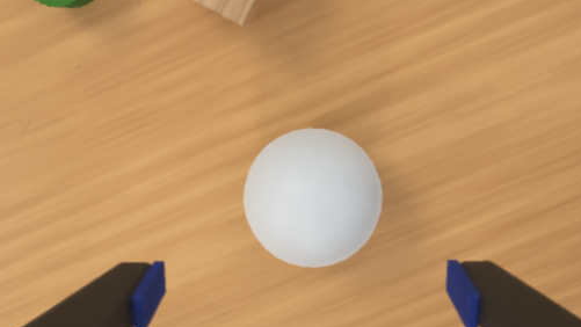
**So which is further, the spot at (x=379, y=56) or the ball seen at (x=312, y=197)? Answer in a sentence.**
The spot at (x=379, y=56) is the more distant one.

**Quick check: how far is the spot at (x=456, y=158) from the ball seen at (x=312, y=197)? (Unit: mm) Answer in a sentence.**
That's roughly 86 millimetres.

**Looking at this photo, what's the depth of the spot at (x=324, y=275)? (Unit: mm) Tell me briefly.**
292 millimetres or so.

**At what distance from the camera does the spot at (x=351, y=66) appear? (Unit: mm) Answer in a sentence.**
The camera is 269 millimetres from the spot at (x=351, y=66).

**Tell me how far into the scene the spot at (x=407, y=155) sits, measured from the camera. (Unit: mm) Tell me briefly.**
Somewhere near 278 millimetres.

**Please determine how far apart the spot at (x=407, y=155) and the spot at (x=324, y=275) are. (Unit: mm) Tell me briefly.**
Close to 68 millimetres.

